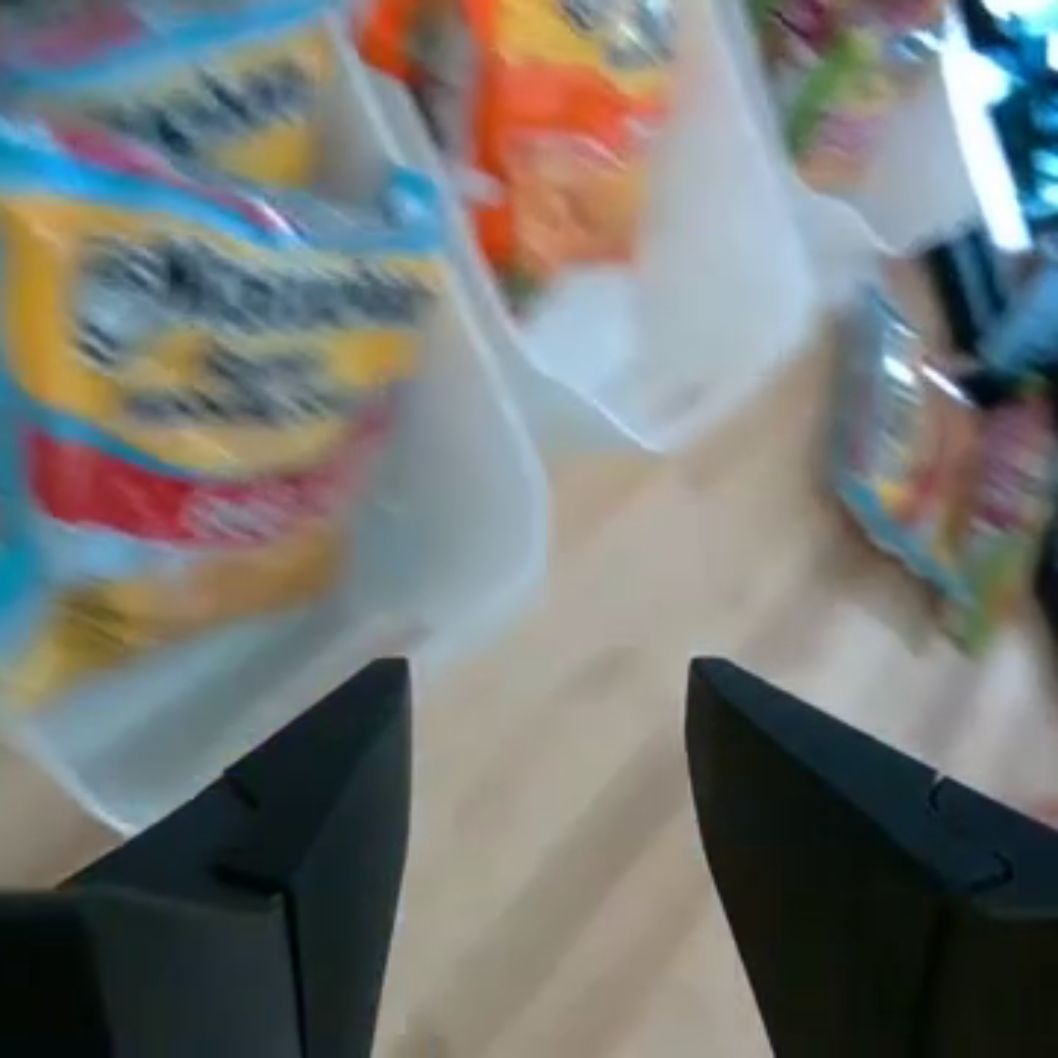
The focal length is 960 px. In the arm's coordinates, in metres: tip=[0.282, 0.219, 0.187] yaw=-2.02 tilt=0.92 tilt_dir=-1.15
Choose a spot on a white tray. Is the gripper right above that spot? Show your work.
White tray: at (136, 739)
Going straight down, the gripper lands at: (42, 777)
Gap right in the image ≈ 0.023 m
Gap up in the image ≈ 0.011 m
Image right, in the arm's axes = (cos(yaw), sin(yaw)) = (cos(-2.02), sin(-2.02)) = (-0.434, -0.901)
Image up, in the arm's axes = (-sin(yaw), cos(yaw)) = (0.901, -0.434)
Move = gap right × image right + gap up × image up = 0.023 × (-0.434, -0.901) + 0.011 × (0.901, -0.434) = (0.000, -0.025) m
New position = tip + move = (0.282, 0.219) + (0.000, -0.025) = (0.282, 0.194) m
Distance to move = √(0.000² + (-0.025)²) = 0.025 m
Lined up (within 0.02 m)? 0.025 ≥ 0.02, so no
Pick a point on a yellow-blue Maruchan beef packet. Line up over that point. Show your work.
Yellow-blue Maruchan beef packet: at (195, 310)
Going straight down, the gripper lands at: (42, 777)
Gap right in the image ≈ -0.016 m (measured parallel to the ground, though from here the point appears right of the landing spot)
Gap up in the image ≈ 0.080 m
Image right, in the arm's axes = (cos(yaw), sin(yaw)) = (cos(-2.02), sin(-2.02)) = (-0.434, -0.901)
Image up, in the arm's axes = (-sin(yaw), cos(yaw)) = (0.901, -0.434)
Move = gap right × image right + gap up × image up = -0.016 × (-0.434, -0.901) + 0.080 × (0.901, -0.434) = (0.079, -0.020) m
New position = tip + move = (0.282, 0.219) + (0.079, -0.020) = (0.361, 0.199) m
Distance to move = √(0.079² + (-0.020)²) = 0.081 m
Lined up before moving (within 0.02 m)? 0.081 ≥ 0.02, so no
